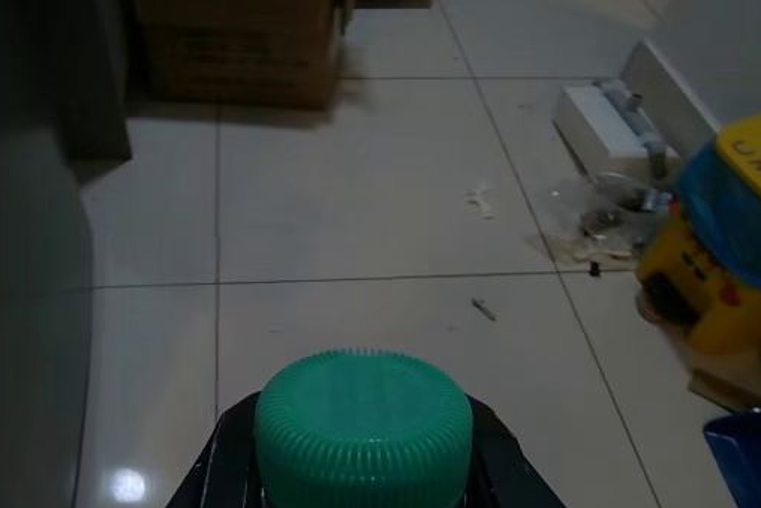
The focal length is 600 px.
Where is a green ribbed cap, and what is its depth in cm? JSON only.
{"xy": [364, 432], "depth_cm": 6.5}
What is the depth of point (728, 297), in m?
0.771
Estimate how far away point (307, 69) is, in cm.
99.0
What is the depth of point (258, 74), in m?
0.999
